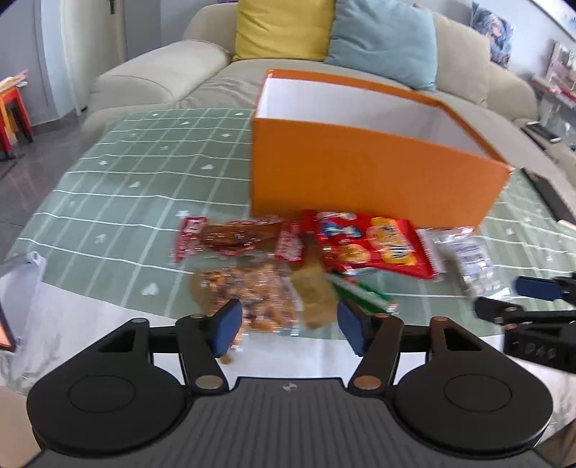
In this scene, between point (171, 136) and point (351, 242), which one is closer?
point (351, 242)

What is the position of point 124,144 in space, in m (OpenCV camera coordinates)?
(-0.294, -0.171, 0.391)

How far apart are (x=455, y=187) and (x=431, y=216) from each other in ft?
0.15

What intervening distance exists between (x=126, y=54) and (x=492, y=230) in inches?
122.59

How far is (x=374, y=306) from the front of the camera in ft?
0.69

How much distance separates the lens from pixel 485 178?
235mm

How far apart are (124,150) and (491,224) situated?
61.5 cm

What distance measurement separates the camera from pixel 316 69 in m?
0.77

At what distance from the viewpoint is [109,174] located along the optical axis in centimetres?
33.3

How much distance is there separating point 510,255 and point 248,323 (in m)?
0.37

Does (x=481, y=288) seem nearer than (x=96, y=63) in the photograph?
Yes

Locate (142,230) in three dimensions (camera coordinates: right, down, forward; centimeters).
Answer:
(-16.2, -1.1, 26.7)

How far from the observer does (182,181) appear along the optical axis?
1.075 feet

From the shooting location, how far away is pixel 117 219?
275mm

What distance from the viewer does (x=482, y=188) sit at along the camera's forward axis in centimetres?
24.6

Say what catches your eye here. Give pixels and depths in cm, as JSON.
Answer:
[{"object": "red biscuit bag", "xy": [374, 245], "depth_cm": 23.0}, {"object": "green stick pack", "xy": [364, 293], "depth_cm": 21.6}, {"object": "red wrapper", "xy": [237, 237], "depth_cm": 25.5}, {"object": "open orange box", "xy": [360, 166], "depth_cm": 23.5}]

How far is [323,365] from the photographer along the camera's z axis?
19.4 centimetres

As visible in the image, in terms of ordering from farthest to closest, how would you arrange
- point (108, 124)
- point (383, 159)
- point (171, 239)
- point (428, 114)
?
point (108, 124) → point (428, 114) → point (171, 239) → point (383, 159)
